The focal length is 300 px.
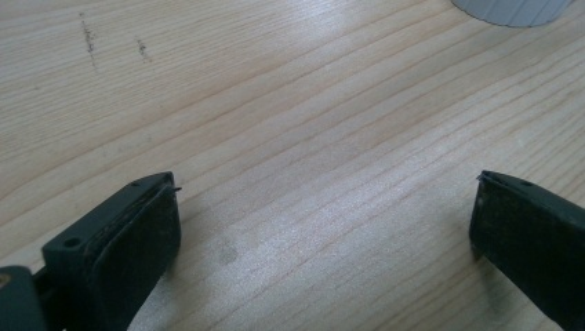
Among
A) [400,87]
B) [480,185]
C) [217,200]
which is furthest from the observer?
[400,87]

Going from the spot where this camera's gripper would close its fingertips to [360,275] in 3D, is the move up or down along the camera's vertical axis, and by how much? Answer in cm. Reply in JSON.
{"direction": "down", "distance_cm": 2.7}

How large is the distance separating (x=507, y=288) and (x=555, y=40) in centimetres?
11.7

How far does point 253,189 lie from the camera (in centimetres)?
10.3

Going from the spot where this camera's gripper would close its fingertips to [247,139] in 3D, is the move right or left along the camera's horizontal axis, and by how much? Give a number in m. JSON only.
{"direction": "left", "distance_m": 0.027}

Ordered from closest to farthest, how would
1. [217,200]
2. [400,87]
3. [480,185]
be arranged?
[480,185], [217,200], [400,87]

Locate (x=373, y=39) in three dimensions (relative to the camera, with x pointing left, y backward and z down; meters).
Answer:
(-0.037, -0.135, -0.057)

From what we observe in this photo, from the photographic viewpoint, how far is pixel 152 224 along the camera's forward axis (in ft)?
0.234

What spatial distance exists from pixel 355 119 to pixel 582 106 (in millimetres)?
91

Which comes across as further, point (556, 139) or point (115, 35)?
point (115, 35)

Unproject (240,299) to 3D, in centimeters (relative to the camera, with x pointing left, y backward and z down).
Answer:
(1.5, -8.7, 4.0)

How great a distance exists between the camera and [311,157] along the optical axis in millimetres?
108

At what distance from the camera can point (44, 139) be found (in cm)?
11.2

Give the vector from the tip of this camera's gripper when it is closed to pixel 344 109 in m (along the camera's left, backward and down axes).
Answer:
(-0.010, -0.005, -0.028)

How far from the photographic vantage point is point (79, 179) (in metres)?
0.104

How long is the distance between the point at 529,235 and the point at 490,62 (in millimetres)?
90

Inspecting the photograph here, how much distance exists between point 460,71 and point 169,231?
5.04 inches

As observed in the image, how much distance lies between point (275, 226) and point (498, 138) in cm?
8.9

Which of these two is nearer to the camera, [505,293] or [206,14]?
[505,293]

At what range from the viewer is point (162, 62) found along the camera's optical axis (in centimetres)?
12.9

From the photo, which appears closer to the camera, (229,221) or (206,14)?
(229,221)

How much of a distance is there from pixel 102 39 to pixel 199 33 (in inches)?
1.75

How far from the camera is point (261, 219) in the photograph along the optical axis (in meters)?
0.098

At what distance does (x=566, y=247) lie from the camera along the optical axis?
0.061 m

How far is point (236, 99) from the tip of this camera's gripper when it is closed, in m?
0.047

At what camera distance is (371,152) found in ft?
0.357

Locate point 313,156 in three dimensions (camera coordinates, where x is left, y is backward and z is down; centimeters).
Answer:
(-0.8, -10.8, -0.3)
